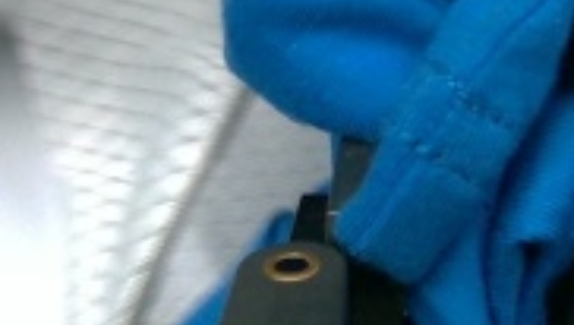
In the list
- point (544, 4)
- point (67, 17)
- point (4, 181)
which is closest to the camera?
point (544, 4)

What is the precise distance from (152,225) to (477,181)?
0.112 metres

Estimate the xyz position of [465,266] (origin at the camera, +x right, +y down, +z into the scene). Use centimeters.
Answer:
(2.1, 1.2, 7.9)

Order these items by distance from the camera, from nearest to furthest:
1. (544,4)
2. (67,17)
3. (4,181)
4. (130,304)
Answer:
1. (544,4)
2. (130,304)
3. (4,181)
4. (67,17)

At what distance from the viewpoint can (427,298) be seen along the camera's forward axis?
0.262ft

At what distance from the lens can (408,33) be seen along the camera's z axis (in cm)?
8.9

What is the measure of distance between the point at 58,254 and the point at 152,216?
2.2cm

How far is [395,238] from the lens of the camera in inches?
3.03

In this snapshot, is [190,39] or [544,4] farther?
[190,39]

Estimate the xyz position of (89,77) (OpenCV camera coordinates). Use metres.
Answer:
(-0.053, -0.024, 0.201)

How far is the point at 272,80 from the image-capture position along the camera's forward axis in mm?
93

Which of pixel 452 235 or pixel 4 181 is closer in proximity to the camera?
pixel 452 235

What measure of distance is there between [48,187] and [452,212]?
0.132 metres

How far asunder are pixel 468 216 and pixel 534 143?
0.011 m

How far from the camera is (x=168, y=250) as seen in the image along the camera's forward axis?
0.556 ft

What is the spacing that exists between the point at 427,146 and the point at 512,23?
17 mm

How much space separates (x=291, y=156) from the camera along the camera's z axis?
17.5 centimetres

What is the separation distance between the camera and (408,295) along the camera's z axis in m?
0.081

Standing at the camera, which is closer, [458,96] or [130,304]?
[458,96]

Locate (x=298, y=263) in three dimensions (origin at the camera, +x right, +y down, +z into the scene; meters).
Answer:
(0.002, 0.011, 0.077)

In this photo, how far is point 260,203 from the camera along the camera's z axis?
0.562 feet

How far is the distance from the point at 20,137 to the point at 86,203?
3.0 cm

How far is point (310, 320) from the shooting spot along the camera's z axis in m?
0.066
